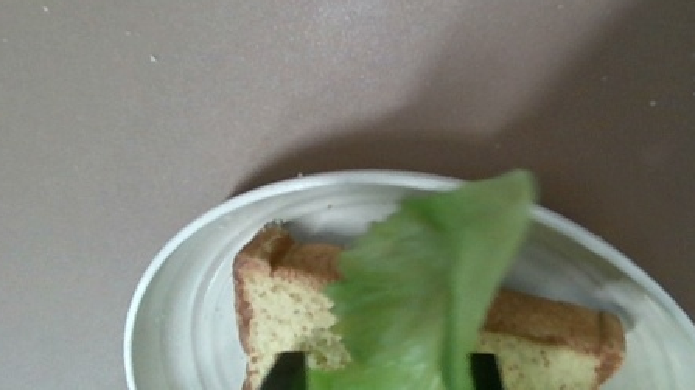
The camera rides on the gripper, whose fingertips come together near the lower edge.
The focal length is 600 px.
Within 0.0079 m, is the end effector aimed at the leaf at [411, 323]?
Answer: no
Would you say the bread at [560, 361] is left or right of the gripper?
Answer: right
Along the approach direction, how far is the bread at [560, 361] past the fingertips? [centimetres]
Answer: 0.6
